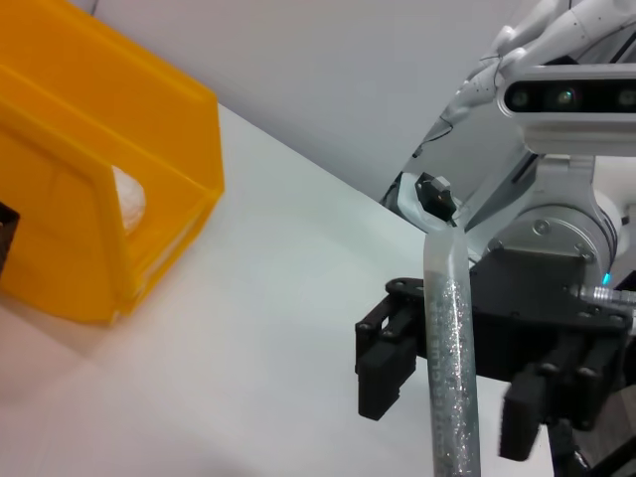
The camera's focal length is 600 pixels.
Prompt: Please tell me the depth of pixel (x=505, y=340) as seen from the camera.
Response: I'd say 250 millimetres.

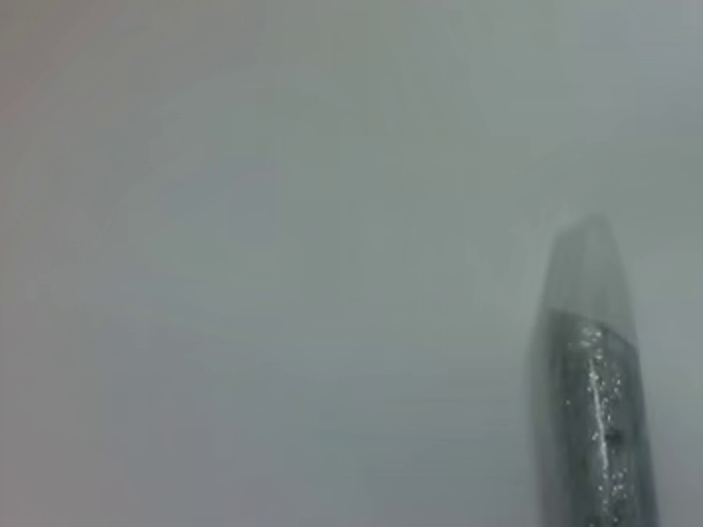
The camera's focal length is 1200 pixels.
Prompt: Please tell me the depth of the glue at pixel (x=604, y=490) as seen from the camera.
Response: I'd say 195 millimetres.

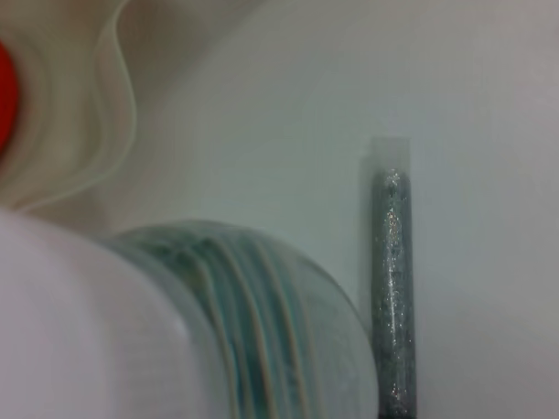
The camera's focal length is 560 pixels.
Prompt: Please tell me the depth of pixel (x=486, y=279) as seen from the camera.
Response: I'd say 200 millimetres.

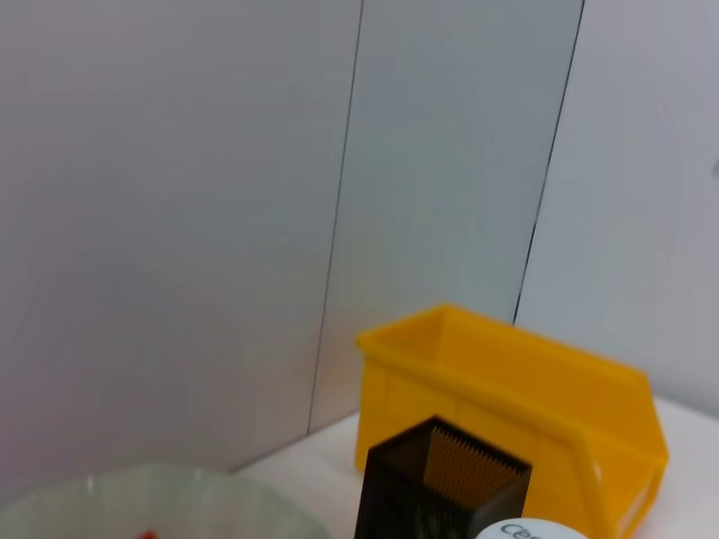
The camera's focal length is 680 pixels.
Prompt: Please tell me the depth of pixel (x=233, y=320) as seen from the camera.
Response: I'd say 504 millimetres.

